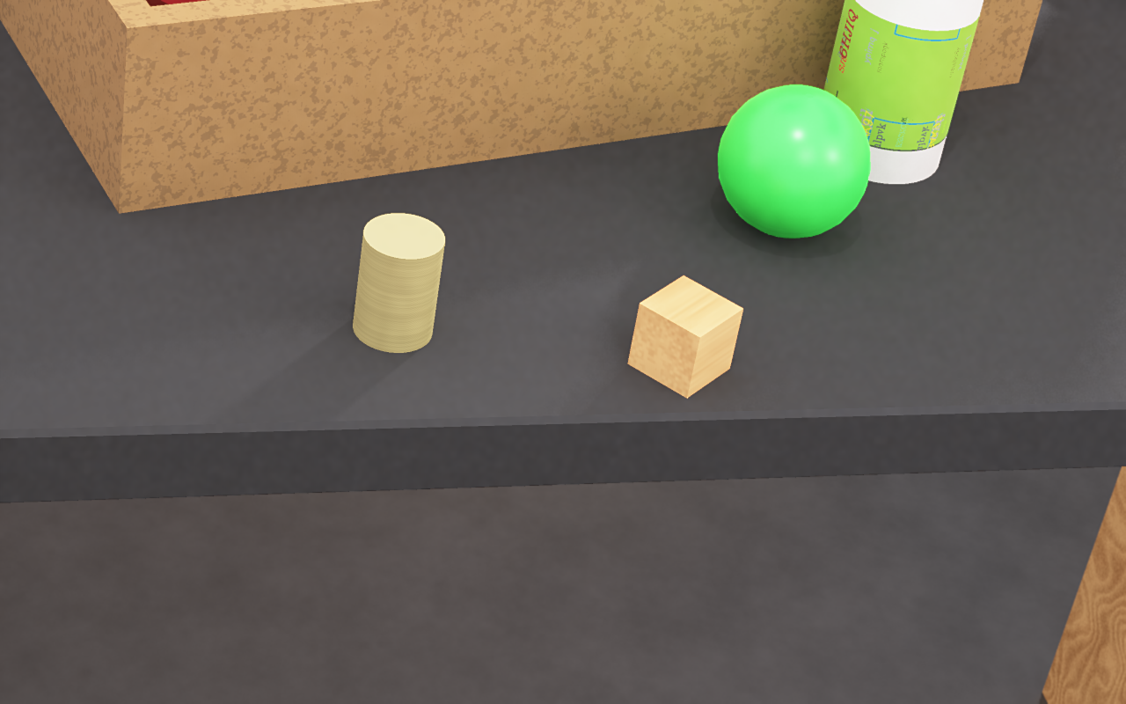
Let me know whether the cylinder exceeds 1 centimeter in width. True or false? True.
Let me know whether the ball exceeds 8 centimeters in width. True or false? False.
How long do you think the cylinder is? Somewhere around 4.6 centimeters.
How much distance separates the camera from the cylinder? I'd estimate 81.8 centimeters.
